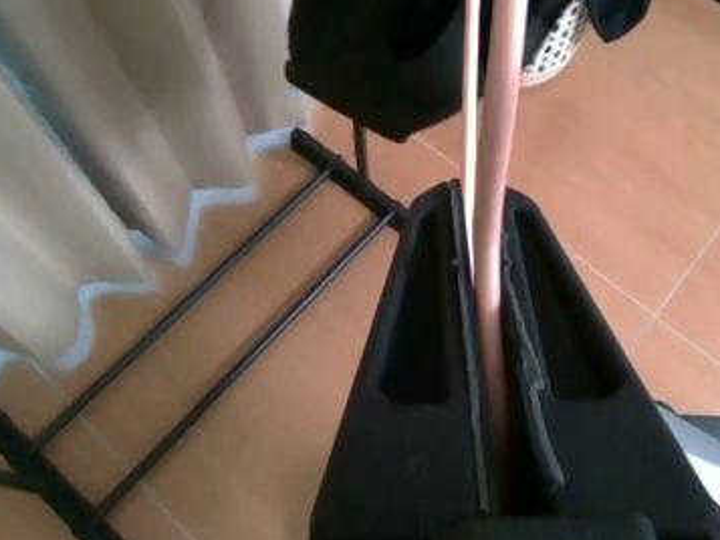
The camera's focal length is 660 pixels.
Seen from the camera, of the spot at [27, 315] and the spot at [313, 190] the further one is the spot at [313, 190].
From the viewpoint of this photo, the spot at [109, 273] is 1253 mm away.
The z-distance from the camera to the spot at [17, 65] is 834 mm.
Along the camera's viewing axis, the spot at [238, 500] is 1135 mm out.
